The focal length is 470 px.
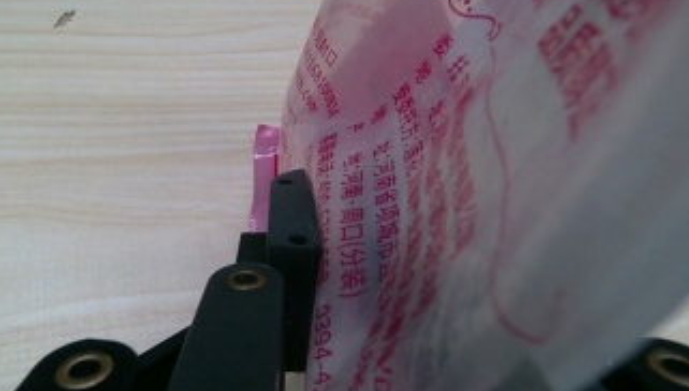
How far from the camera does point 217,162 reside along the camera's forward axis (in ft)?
0.596

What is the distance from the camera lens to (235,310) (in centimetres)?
6.8

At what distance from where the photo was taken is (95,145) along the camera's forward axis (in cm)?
17.5

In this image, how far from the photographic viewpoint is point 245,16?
243mm

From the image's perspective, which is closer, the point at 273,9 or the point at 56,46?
the point at 56,46

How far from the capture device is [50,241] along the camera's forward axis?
147 mm

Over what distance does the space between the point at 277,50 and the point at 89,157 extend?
105 mm

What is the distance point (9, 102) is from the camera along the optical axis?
0.179 m

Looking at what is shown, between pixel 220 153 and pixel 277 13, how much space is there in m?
0.104

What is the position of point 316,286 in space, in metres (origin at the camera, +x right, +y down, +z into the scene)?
(-0.006, 0.018, 0.091)

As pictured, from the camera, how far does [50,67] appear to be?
0.638 ft

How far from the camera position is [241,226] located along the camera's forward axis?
0.546ft

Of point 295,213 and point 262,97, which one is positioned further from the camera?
point 262,97

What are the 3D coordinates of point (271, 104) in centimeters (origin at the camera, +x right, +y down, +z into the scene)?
(-3.3, -4.1, 20.7)

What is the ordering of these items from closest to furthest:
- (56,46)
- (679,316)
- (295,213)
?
1. (295,213)
2. (679,316)
3. (56,46)

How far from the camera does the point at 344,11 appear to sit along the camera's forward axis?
0.099 m

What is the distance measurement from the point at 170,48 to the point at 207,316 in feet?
0.607

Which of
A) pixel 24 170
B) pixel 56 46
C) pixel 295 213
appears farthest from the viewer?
pixel 56 46

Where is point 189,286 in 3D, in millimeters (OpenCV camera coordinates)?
(-51, 30, 149)

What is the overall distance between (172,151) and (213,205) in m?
0.031

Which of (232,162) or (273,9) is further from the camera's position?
(273,9)

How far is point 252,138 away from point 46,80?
9.3cm

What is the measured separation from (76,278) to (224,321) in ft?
0.341
